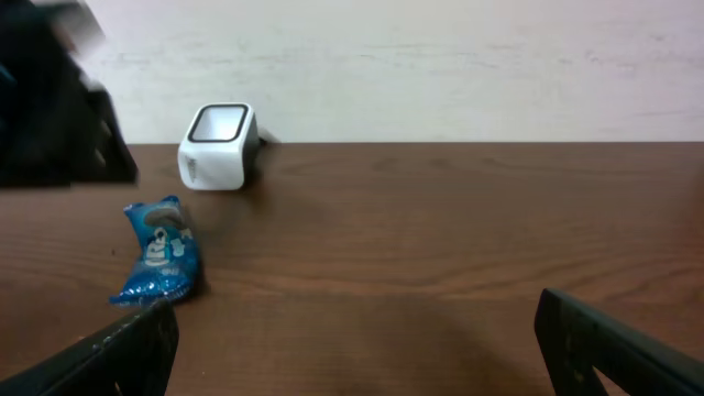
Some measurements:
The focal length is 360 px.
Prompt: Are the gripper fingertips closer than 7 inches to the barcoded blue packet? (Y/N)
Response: N

